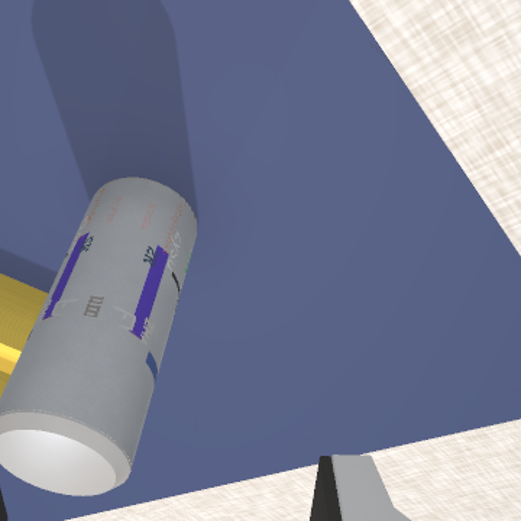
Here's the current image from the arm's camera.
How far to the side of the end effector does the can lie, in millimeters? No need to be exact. 30 left
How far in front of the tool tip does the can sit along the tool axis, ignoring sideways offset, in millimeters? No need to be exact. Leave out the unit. 96
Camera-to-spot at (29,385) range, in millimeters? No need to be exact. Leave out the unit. 234
